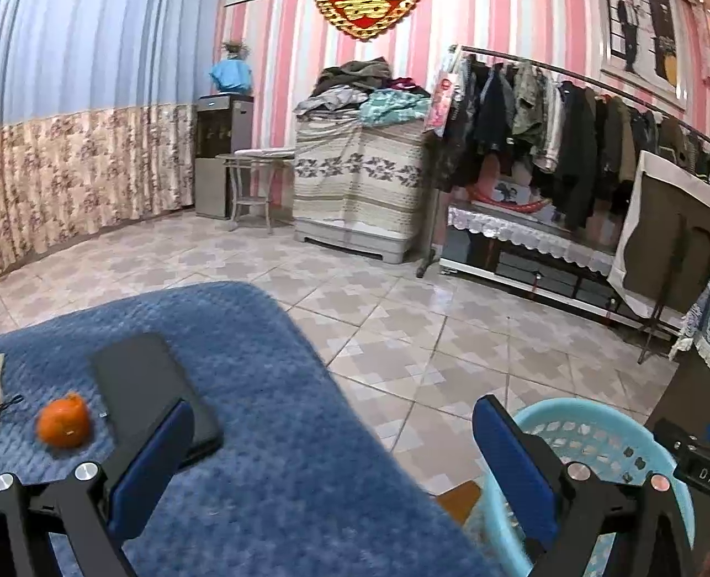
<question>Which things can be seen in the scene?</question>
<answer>Orange fruit, dark flat object, plastic basket, clothes rack, curtains, small side table</answer>
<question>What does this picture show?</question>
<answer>It shows a room with a tiled floor and striped wallpaper, seen past robot grippers over a blue fabric-covered surface, with clothes hanging on a rack in the background.</answer>
<question>Relative to the camera, is the point at (148, 389) nearer than the point at (157, 354)?</question>
<answer>Yes</answer>
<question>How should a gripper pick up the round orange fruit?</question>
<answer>Gently, without squeezing hard</answer>
<question>Between the point at (252, 212) and the point at (275, 372), which is further from where the shot was taken?</question>
<answer>The point at (252, 212)</answer>
<question>Estimate how far from the lens the point at (116, 204) is. [cm]</question>
<answer>207cm</answer>
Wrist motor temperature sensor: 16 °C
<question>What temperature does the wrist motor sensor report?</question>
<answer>16 °C</answer>
